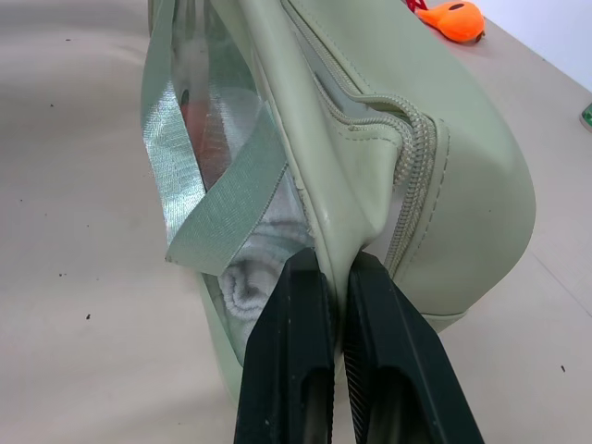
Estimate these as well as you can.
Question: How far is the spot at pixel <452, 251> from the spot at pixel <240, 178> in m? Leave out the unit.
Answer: 0.068

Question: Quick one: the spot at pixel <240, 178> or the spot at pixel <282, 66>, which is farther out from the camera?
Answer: spot at pixel <240, 178>

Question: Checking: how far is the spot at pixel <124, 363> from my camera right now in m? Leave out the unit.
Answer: 0.180

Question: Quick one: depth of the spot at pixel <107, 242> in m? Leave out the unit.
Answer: 0.217

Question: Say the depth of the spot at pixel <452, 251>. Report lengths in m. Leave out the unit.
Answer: 0.108

